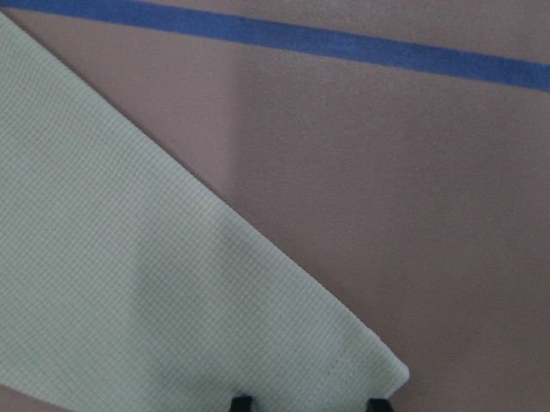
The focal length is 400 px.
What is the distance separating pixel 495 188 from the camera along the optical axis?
0.15 metres

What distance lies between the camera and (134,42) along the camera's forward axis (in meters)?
0.16

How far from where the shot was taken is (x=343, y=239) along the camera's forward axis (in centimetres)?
15.6

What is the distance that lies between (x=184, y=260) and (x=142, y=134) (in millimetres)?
52

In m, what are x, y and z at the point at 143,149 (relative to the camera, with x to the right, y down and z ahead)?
(-0.052, -0.022, 0.156)

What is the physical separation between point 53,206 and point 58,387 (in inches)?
2.79

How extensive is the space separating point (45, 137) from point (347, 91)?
4.75 inches

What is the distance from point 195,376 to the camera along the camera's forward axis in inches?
5.94

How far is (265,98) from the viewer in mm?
156

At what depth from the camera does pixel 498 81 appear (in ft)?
0.50

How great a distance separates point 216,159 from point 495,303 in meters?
0.12

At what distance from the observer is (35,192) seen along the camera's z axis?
15.7cm

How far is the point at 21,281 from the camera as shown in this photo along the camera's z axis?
15.7 centimetres

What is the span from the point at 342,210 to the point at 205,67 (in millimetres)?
78

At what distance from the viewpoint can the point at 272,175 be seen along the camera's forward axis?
0.16 m

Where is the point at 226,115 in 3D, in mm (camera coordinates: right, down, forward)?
(-20, -35, 156)

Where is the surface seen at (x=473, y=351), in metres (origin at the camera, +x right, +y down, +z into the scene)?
(0.077, 0.057, 0.155)

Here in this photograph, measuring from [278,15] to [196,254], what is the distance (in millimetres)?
99
